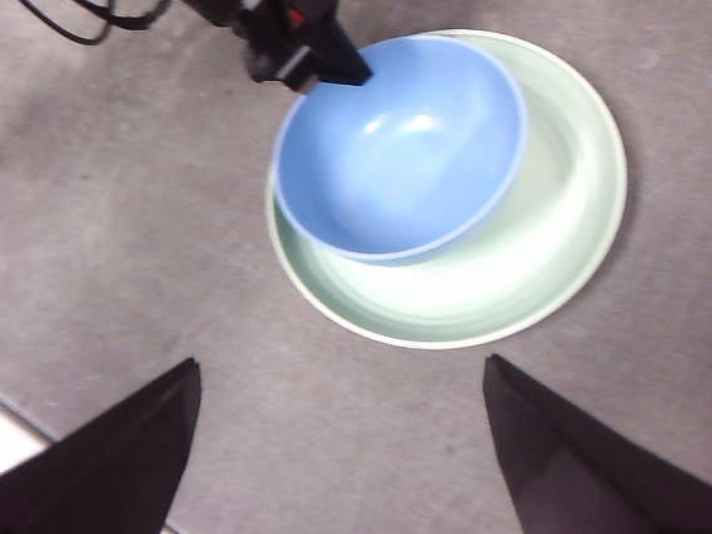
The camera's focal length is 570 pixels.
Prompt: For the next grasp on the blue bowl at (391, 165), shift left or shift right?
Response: Right

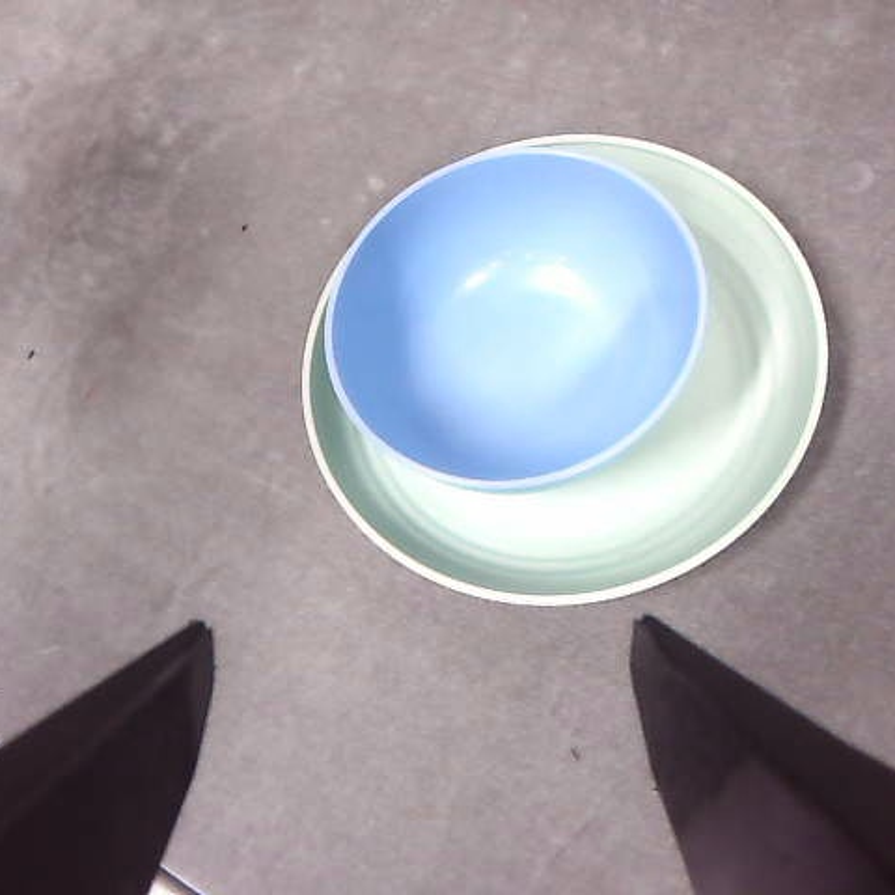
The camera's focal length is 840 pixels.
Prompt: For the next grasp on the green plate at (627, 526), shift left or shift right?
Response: Right

